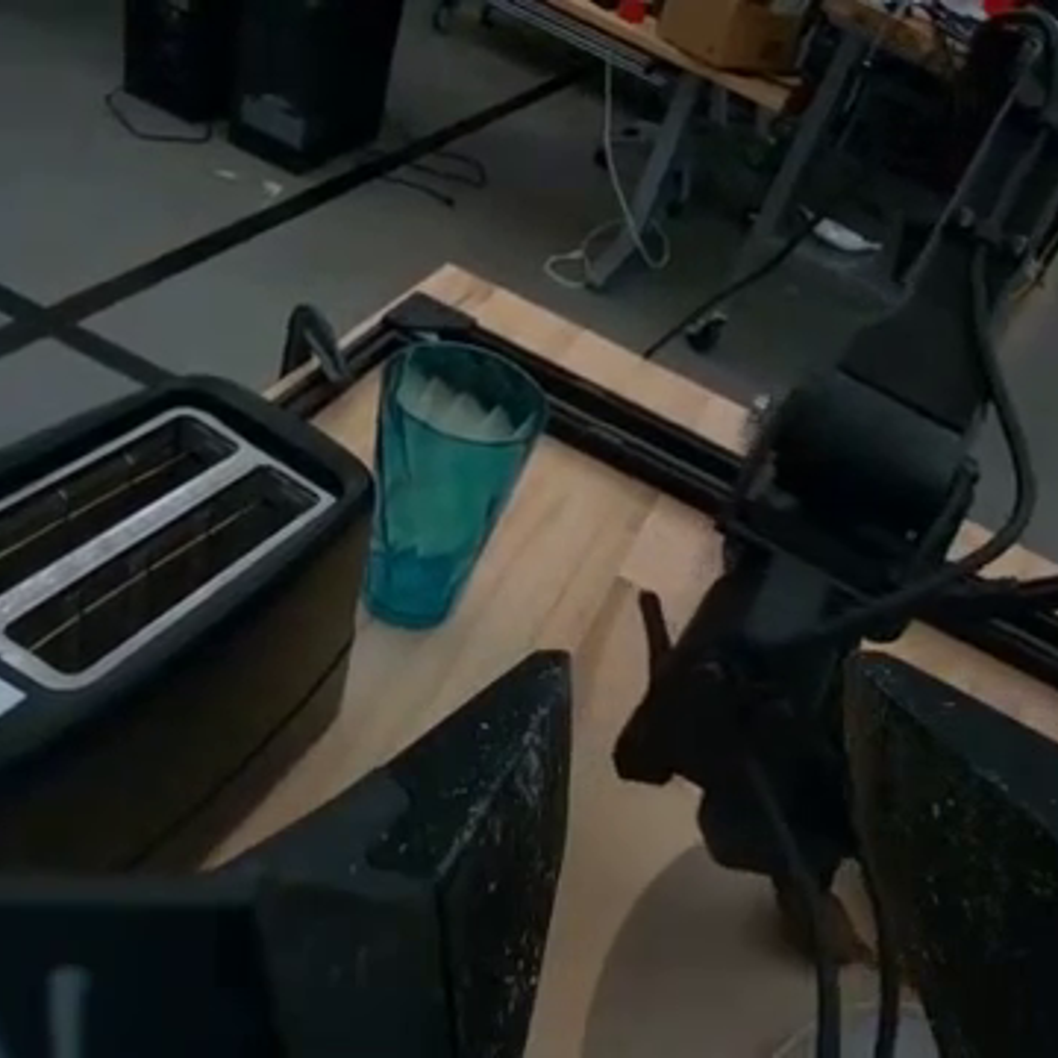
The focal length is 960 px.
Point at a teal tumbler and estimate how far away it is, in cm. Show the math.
Pixel: (459, 401)
Edge pixels: (446, 618), (467, 349)
Span in pixels = sqrt((467 - 446)^2 + (618 - 349)^2) = 270 px
Real span: about 16.3 cm
Distance = focal length * real span / span in pixels = 960 * 16.3 / 270 = 58.0 cm
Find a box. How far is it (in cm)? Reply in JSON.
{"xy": [739, 48], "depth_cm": 241.9}
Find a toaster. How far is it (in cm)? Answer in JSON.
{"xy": [48, 648], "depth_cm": 32.1}
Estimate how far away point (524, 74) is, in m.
4.132
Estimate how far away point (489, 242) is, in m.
2.929
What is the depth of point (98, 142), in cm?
255.4
